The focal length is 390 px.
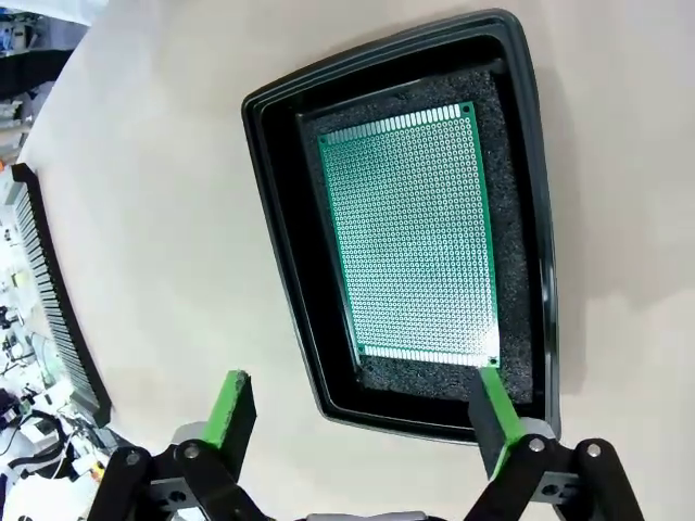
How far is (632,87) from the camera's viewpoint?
0.392 ft

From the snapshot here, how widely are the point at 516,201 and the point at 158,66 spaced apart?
28.7 centimetres

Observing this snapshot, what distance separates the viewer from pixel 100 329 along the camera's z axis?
49.3 centimetres

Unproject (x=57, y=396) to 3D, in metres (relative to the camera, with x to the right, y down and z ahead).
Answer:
(-1.383, 0.606, 1.414)

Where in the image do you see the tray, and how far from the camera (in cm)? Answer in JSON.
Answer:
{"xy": [274, 206], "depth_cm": 19.6}

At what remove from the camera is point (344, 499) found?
302 millimetres

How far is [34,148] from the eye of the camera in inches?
19.10

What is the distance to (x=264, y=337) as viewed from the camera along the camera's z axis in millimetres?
285

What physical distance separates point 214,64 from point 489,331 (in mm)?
240

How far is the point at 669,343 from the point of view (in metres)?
0.14

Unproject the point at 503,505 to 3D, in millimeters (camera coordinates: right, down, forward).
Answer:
(34, 52, 70)

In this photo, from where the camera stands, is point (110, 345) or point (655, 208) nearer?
point (655, 208)

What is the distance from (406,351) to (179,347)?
260 mm

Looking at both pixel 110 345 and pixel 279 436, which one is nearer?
pixel 279 436

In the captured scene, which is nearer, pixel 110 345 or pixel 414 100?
pixel 414 100

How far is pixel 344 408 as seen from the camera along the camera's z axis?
220 millimetres

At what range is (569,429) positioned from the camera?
0.18 metres

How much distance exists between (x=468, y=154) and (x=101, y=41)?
393mm

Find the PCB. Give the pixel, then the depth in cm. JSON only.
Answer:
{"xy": [413, 239], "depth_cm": 18.5}
